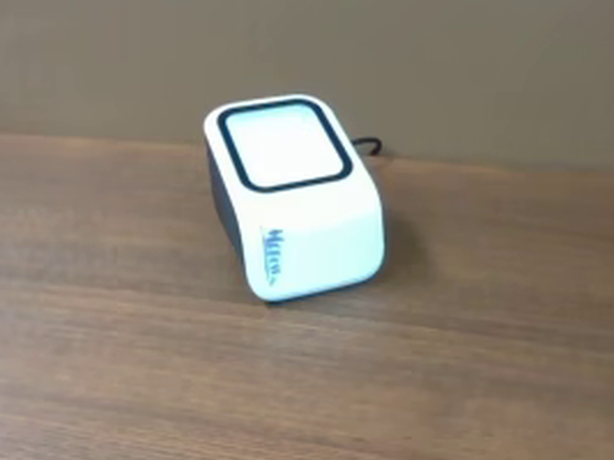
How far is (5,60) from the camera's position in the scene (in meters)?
0.681

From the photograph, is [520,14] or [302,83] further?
[302,83]

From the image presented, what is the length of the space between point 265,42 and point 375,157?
134 millimetres

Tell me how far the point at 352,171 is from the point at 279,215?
5.9 cm

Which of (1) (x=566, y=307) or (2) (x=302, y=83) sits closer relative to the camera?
(1) (x=566, y=307)

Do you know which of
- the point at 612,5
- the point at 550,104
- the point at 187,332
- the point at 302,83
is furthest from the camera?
the point at 302,83

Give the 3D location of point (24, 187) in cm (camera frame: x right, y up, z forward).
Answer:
(-22.9, 3.5, 61.2)

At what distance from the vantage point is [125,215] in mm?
560

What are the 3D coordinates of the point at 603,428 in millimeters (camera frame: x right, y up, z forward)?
(141, -94, 354)

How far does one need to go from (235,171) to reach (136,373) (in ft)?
0.432

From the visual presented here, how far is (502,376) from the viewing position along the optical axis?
15.34 inches

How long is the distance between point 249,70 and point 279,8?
0.061m

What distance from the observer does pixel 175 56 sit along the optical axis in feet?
2.086

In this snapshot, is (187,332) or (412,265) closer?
(187,332)

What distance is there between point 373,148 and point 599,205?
190 millimetres

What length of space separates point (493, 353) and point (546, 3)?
11.07 inches

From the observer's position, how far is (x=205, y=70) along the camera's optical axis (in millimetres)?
636

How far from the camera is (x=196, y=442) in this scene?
358 mm

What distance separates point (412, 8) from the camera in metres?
0.566

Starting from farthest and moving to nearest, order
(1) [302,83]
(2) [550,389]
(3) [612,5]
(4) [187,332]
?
(1) [302,83], (3) [612,5], (4) [187,332], (2) [550,389]

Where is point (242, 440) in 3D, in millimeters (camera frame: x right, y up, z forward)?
(-30, -98, 359)

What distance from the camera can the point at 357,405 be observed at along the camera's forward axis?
0.376m

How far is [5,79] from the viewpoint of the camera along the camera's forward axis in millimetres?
691
